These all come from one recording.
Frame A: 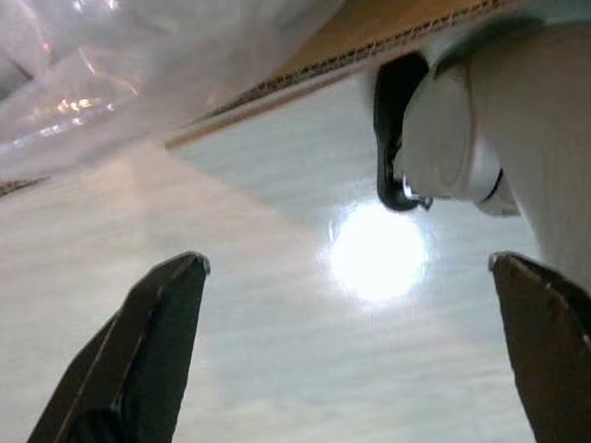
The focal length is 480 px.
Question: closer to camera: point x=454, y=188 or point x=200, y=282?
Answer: When point x=454, y=188 and point x=200, y=282 are compared by distance to the camera, the closer is point x=200, y=282.

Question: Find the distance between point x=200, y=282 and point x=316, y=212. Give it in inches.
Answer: The distance from point x=200, y=282 to point x=316, y=212 is 19.4 inches.

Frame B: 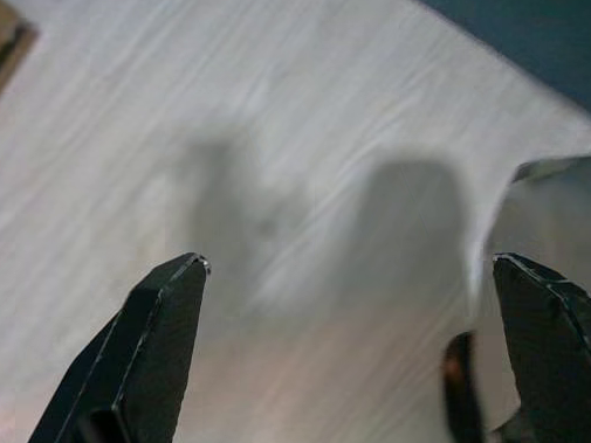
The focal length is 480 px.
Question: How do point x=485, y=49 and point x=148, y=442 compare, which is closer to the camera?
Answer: In this photo, of point x=485, y=49 and point x=148, y=442, the one closer to the camera is point x=148, y=442.

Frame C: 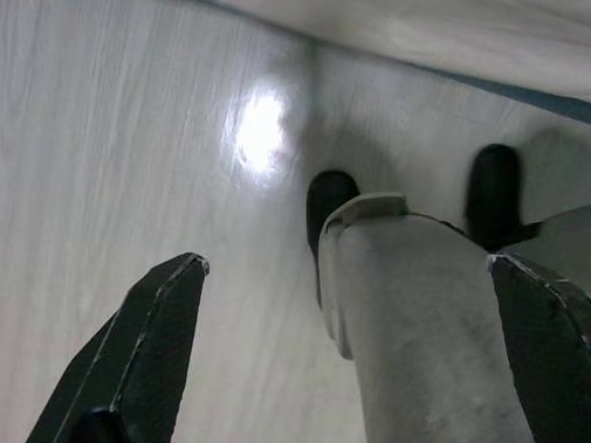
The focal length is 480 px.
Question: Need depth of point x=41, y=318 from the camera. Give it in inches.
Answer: Point x=41, y=318 sits 24.8 inches from the camera.

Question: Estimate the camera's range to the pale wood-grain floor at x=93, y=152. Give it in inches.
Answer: Along the camera's viewing axis, the pale wood-grain floor at x=93, y=152 is 23.0 inches out.

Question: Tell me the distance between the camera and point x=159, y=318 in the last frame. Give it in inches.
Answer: Point x=159, y=318 in the last frame is at a depth of 3.3 inches.

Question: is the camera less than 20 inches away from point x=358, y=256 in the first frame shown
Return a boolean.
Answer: False

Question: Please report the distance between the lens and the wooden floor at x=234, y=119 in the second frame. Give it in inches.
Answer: The wooden floor at x=234, y=119 in the second frame is at a depth of 19.2 inches.

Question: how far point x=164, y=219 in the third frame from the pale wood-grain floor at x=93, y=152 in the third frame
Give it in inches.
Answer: Taking depth into account, point x=164, y=219 in the third frame and the pale wood-grain floor at x=93, y=152 in the third frame are 4.6 inches apart.

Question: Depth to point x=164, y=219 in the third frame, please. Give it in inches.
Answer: Along the camera's viewing axis, point x=164, y=219 in the third frame is 23.7 inches out.

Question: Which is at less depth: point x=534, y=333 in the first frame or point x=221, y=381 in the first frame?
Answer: Comparing point x=534, y=333 in the first frame with point x=221, y=381 in the first frame, the nearer to the camera is point x=534, y=333 in the first frame.

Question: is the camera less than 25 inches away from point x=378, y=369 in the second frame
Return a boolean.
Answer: True

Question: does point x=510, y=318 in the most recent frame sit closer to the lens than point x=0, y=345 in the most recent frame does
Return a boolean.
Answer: True

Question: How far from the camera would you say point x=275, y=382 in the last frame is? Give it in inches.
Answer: Looking through the camera, point x=275, y=382 in the last frame is about 25.5 inches away.

